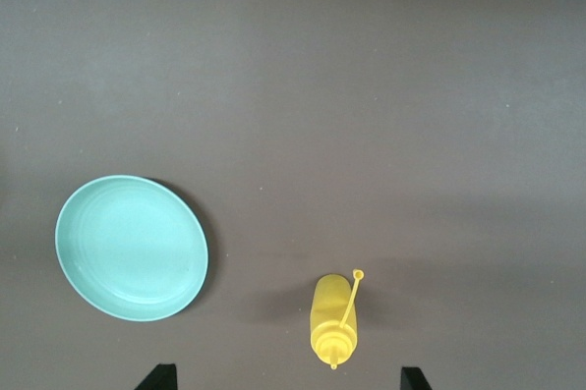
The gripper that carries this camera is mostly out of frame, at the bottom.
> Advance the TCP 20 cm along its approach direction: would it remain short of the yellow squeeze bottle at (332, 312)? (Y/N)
Y
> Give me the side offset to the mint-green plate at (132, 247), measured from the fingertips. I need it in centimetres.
Roughly 23.3 cm left.
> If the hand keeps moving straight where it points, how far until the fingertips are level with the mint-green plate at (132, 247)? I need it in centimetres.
Looks like 34.8 cm.
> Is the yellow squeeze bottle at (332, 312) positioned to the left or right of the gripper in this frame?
Right, I think.
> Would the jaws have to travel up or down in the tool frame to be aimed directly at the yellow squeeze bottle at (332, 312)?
The gripper should go down.
